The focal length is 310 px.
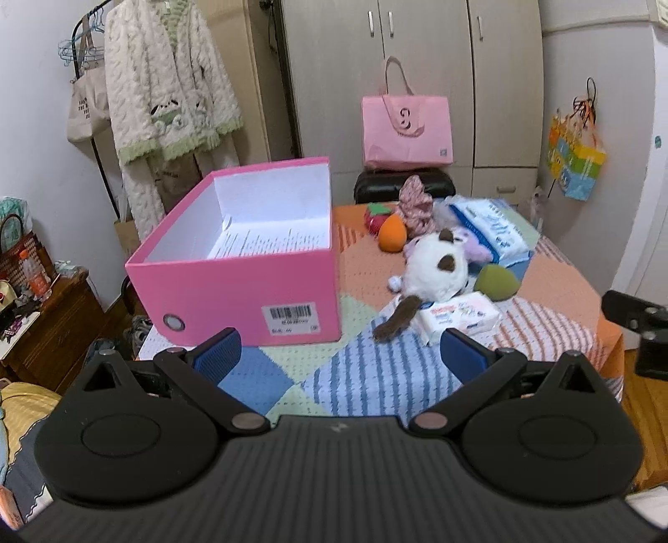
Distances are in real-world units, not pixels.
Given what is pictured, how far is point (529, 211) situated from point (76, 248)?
2068 mm

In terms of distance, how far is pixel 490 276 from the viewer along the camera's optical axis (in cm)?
32.0

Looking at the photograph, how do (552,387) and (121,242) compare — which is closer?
(552,387)

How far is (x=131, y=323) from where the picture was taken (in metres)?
1.307

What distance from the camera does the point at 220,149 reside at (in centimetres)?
119.6

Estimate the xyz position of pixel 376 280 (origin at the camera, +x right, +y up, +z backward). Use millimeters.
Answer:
(49, -29, -387)

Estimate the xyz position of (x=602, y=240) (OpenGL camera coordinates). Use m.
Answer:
(0.894, 0.057, -0.764)

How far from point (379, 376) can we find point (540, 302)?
0.716ft

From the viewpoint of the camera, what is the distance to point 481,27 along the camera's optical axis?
86.2 centimetres

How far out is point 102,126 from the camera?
930 mm

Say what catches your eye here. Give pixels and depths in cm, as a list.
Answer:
- orange plush carrot (391, 233): 42.2 cm
- open pink box (237, 267): 25.1 cm

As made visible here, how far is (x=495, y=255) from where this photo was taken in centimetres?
37.3

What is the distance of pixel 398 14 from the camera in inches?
34.19

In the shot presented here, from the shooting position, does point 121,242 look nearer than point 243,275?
No

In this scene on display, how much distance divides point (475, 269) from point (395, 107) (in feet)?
2.730

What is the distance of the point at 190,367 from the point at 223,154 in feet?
4.275

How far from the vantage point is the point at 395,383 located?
256 mm

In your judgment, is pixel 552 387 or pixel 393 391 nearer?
pixel 552 387
